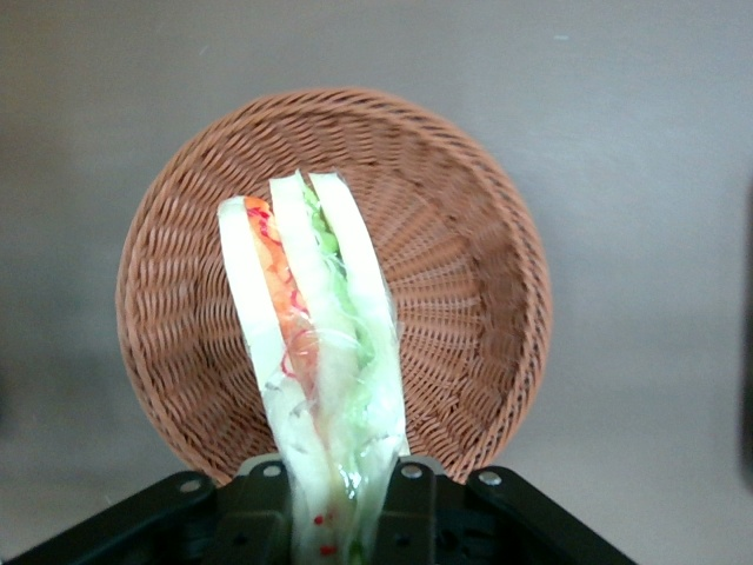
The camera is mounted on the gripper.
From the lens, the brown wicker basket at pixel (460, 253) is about 33.3 cm away.
